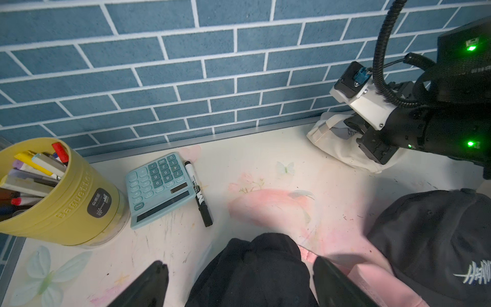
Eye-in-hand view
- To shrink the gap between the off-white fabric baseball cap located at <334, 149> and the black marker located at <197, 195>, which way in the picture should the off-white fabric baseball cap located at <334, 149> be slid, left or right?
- left
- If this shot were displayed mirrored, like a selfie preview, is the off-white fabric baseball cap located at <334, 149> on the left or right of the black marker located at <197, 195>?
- left
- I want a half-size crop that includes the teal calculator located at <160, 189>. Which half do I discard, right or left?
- right
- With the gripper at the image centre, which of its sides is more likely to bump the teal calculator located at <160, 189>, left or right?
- left
